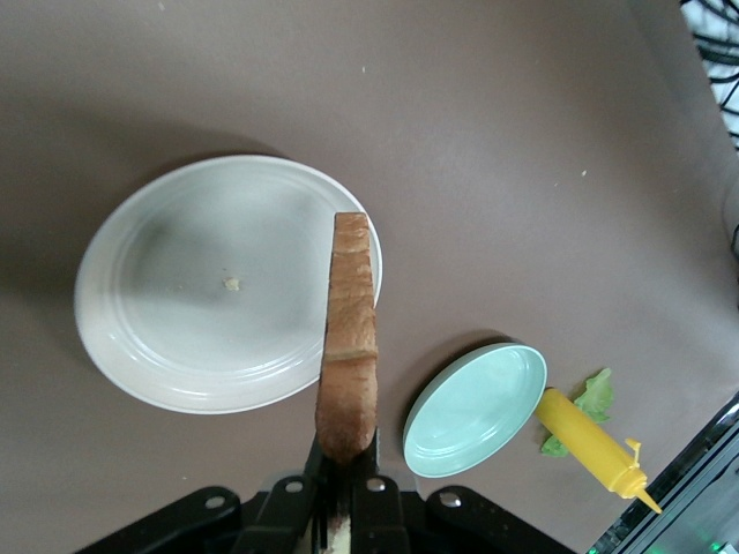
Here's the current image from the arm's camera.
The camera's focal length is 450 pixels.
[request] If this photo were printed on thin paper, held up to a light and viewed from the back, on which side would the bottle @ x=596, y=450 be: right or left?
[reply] left
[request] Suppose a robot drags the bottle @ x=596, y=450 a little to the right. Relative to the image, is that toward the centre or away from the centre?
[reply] away from the centre
